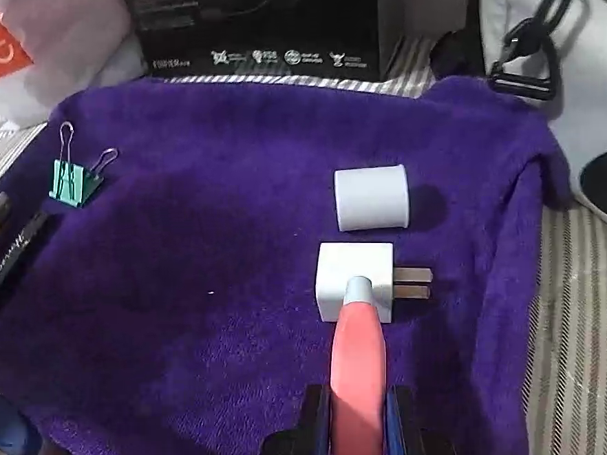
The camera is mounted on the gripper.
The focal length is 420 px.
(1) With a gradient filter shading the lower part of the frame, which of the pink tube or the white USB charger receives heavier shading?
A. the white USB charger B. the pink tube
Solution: B
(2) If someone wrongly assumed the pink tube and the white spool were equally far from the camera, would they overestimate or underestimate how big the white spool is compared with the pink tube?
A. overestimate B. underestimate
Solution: B
